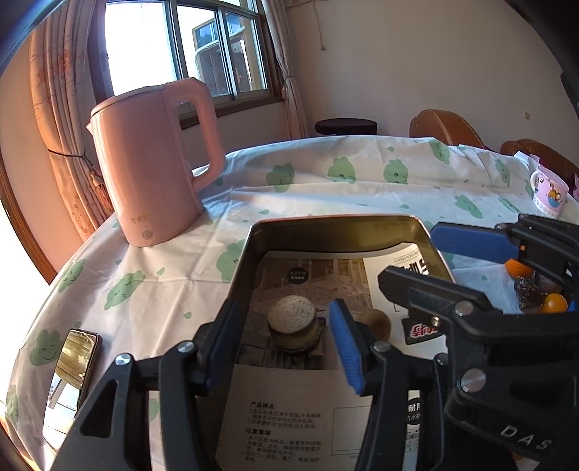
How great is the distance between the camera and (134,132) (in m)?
0.196

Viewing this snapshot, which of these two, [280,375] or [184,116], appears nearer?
[280,375]

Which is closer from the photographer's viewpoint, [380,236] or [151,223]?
[380,236]

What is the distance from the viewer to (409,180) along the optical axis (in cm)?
30.7

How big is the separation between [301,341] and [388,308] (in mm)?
76

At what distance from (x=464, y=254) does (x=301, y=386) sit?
129 millimetres

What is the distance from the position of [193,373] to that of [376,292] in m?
0.150

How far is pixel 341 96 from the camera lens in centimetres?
191.3

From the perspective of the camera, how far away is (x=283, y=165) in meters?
0.338

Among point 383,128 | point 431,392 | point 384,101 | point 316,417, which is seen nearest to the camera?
point 431,392

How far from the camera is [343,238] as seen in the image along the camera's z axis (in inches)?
7.77

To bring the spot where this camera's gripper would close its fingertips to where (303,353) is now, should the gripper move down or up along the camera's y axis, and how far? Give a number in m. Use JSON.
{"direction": "down", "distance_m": 0.037}

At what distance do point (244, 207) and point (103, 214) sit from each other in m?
0.701

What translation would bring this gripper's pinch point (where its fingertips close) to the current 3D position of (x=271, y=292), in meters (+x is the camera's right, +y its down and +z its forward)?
(-0.010, 0.003, 0.054)

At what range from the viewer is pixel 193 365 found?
0.067 m

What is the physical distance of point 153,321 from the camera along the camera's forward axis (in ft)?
0.569

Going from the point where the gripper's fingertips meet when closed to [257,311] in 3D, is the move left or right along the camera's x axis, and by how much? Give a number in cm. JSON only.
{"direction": "left", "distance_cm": 2.1}

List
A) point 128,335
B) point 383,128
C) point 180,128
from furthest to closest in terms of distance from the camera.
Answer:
point 383,128
point 180,128
point 128,335

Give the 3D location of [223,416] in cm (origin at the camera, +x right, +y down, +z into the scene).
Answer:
(-3.8, 10.7, 10.6)

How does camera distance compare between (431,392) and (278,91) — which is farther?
(278,91)

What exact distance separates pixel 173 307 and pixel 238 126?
159.0 centimetres

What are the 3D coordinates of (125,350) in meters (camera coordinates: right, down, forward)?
(-0.145, 0.094, 0.148)

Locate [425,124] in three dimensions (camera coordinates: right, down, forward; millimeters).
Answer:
(1062, -917, 1207)

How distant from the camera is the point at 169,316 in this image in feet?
0.576

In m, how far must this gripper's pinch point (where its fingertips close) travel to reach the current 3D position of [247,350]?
0.048

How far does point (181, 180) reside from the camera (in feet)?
0.894

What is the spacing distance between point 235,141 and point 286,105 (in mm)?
906
